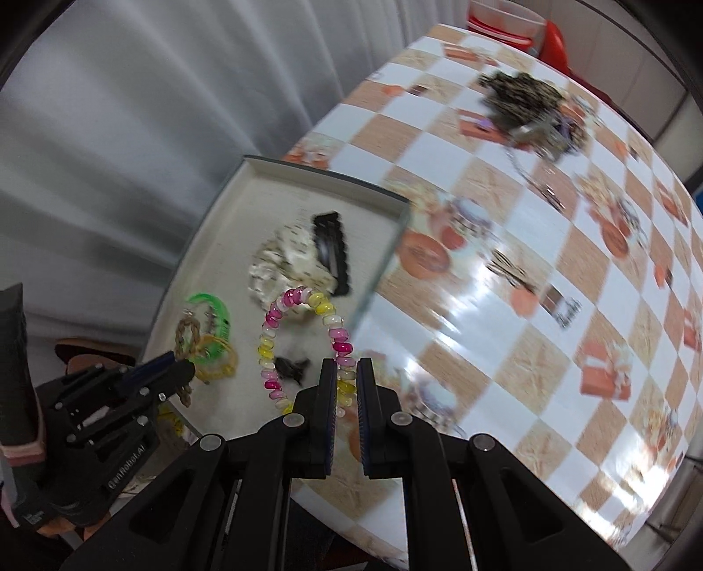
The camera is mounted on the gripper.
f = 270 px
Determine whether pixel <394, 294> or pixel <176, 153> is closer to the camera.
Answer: pixel <394, 294>
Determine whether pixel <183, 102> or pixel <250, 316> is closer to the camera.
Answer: pixel <250, 316>
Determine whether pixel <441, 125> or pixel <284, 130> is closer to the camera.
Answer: pixel <441, 125>
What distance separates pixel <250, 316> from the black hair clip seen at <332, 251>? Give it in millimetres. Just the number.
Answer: 105
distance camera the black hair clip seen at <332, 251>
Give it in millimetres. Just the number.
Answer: 249
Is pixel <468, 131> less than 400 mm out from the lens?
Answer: Yep
